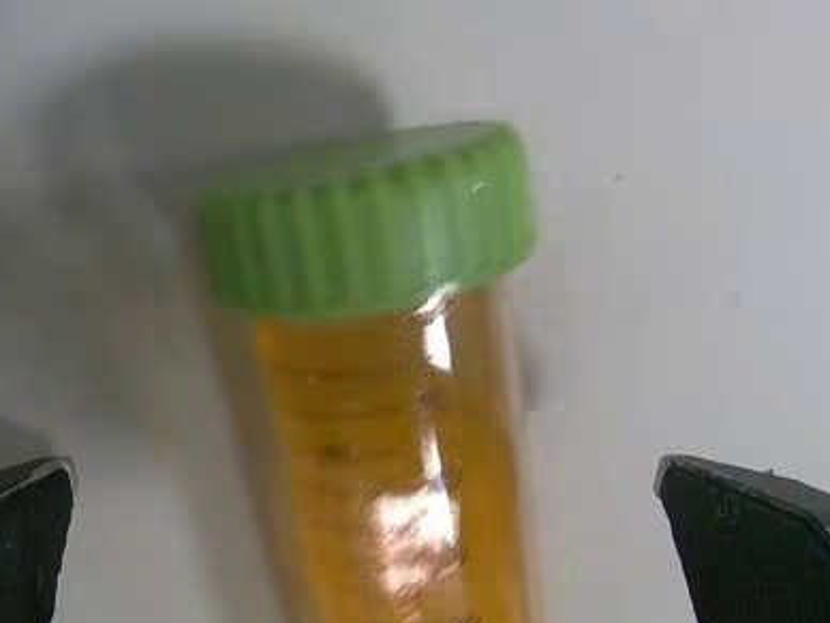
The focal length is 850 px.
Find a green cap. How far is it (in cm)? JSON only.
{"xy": [360, 228], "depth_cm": 8.1}
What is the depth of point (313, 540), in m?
0.105
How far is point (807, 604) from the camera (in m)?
0.072
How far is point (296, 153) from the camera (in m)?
0.098
